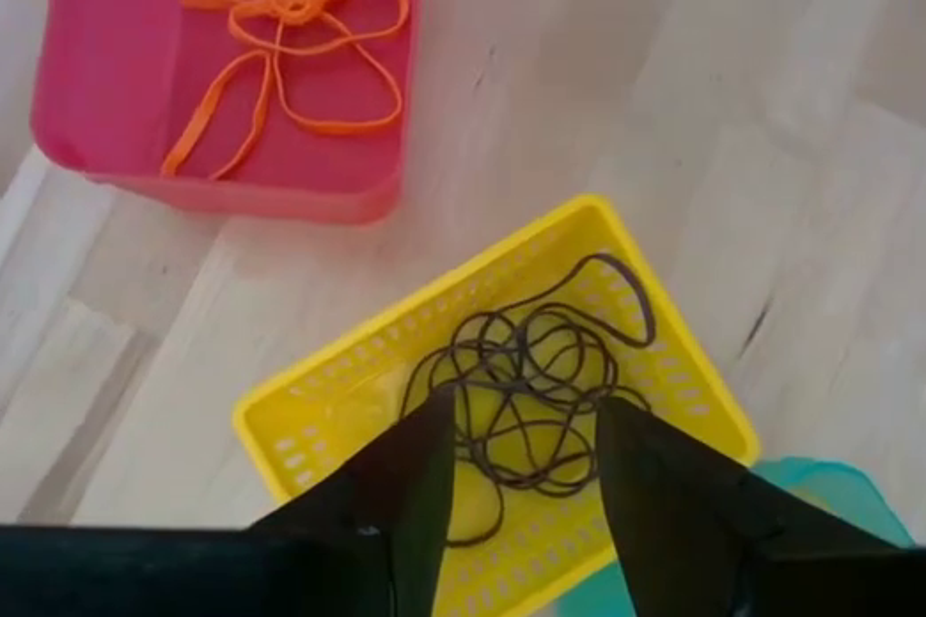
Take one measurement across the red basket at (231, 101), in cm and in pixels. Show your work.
Real size ~ 14.1 cm
Opposite edges: (31, 111), (408, 111)
Size in the image = 408 - 31 = 377 px
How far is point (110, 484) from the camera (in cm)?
24.4
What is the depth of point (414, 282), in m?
0.257
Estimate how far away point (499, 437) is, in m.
0.251
